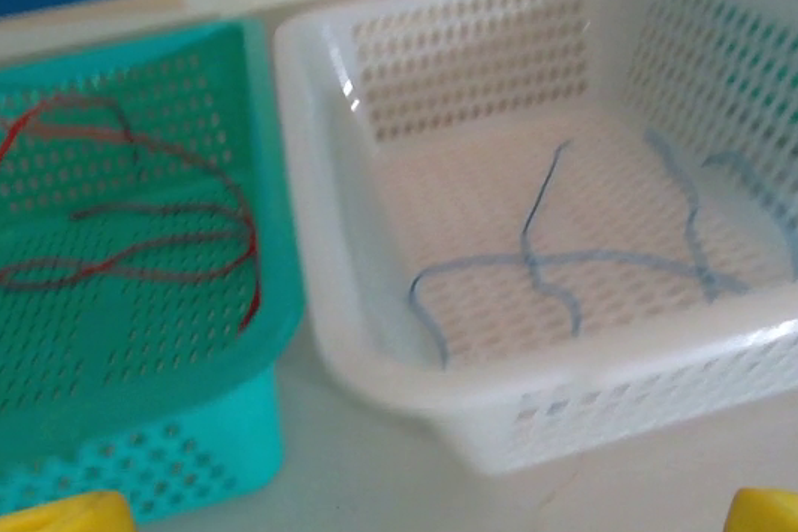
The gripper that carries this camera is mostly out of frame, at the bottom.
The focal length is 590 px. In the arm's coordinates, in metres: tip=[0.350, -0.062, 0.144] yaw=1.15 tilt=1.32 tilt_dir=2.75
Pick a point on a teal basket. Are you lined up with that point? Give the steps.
Teal basket: pixel (47, 431)
Spot straight below the gripper: below the picture
Gap right in the picture ≈ -0.104 m
Gap up in the picture ≈ 0.046 m
Picture right, in the arm's axes = (cos(yaw), sin(yaw)) = (cos(1.15), sin(1.15)) = (0.408, 0.913)
Picture up, in the arm's axes = (-sin(yaw), cos(yaw)) = (-0.913, 0.408)
Move = gap right · picture right + gap up · picture up = -0.104 · (0.408, 0.913) + 0.046 · (-0.913, 0.408) = (-0.084, -0.076) m
Target = tip + move = (0.350, -0.062) + (-0.084, -0.076) = (0.266, -0.138) m
Distance to move = √((-0.084)² + (-0.076)²) = 0.113 m
Lined up (within 0.02 m)? 0.113 ≥ 0.02, so no
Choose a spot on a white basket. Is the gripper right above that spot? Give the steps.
White basket: pixel (432, 102)
Spot straight below the gripper: below the picture
Gap right in the picture ≈ -0.002 m
Gap up in the picture ≈ 0.371 m
Picture right, in the arm's axes = (cos(yaw), sin(yaw)) = (cos(1.15), sin(1.15)) = (0.408, 0.913)
Picture up, in the arm's axes = (-sin(yaw), cos(yaw)) = (-0.913, 0.408)
Move = gap right · picture right + gap up · picture up = -0.002 · (0.408, 0.913) + 0.371 · (-0.913, 0.408) = (-0.340, 0.150) m
Target = tip + move = (0.350, -0.062) + (-0.340, 0.150) = (0.010, 0.088) m
Distance to move = √((-0.340)² + 0.150²) = 0.372 m
Lined up (within 0.02 m)? 0.372 ≥ 0.02, so no
